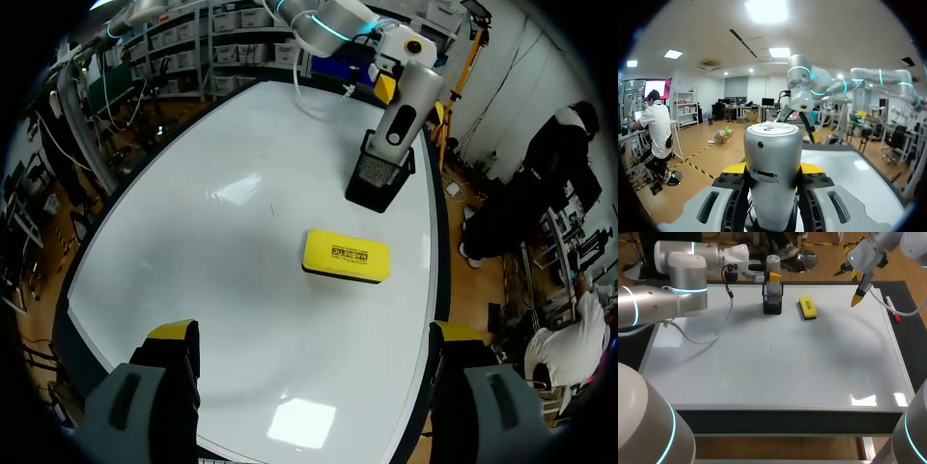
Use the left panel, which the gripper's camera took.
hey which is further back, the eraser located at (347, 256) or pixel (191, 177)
Probably pixel (191, 177).

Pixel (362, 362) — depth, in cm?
The depth is 20.5 cm.

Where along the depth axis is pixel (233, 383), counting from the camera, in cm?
Maybe 17.1 cm.

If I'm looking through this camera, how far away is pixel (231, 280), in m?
About 0.234 m from the camera.

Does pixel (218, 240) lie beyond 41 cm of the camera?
nope

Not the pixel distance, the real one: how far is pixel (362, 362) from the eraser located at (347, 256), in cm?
13.3 cm or so.

